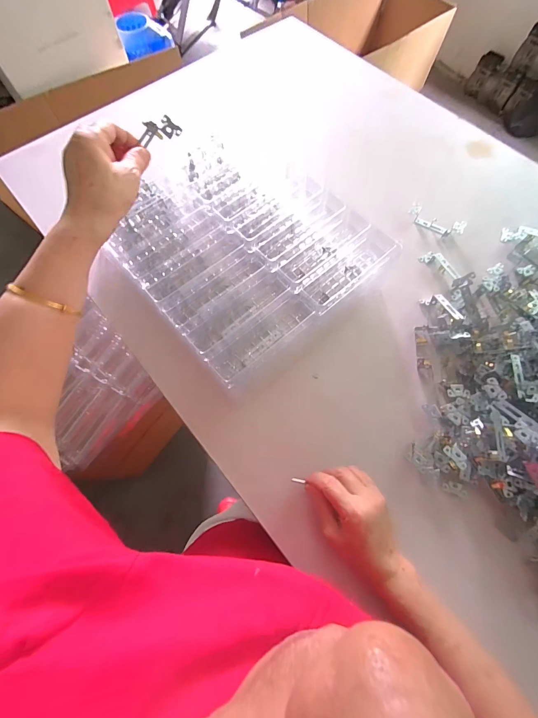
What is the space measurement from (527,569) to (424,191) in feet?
2.199

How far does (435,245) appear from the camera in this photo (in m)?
0.599

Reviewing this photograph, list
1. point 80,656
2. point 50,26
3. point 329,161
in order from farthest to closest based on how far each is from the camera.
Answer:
point 50,26, point 329,161, point 80,656

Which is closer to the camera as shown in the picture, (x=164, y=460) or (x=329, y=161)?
(x=329, y=161)

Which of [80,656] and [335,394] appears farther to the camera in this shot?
[335,394]

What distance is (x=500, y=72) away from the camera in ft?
6.180

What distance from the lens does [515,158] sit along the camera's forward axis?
2.233 feet

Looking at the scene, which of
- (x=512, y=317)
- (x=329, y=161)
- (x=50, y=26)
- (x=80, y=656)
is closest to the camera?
(x=80, y=656)

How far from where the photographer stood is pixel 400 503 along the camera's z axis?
44.2 centimetres

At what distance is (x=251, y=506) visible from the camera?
43.6cm

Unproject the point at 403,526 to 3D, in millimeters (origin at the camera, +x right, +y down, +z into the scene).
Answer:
(192, 239, 434)

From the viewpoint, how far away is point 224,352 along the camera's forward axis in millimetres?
426

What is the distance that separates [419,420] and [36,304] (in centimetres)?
50.8

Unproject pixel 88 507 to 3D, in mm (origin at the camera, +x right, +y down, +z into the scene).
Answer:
(-163, 134, 275)

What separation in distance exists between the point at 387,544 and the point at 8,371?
44.7cm

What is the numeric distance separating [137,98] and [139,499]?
1.189m

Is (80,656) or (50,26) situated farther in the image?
(50,26)

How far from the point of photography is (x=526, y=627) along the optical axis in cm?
38.4

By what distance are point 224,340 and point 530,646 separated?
21.68 inches

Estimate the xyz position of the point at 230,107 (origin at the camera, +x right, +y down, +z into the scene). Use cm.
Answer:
(-10.5, -68.4, 82.8)

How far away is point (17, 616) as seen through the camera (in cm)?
16.0

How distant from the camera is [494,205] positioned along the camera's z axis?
2.060ft

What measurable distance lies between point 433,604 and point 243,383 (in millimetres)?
344
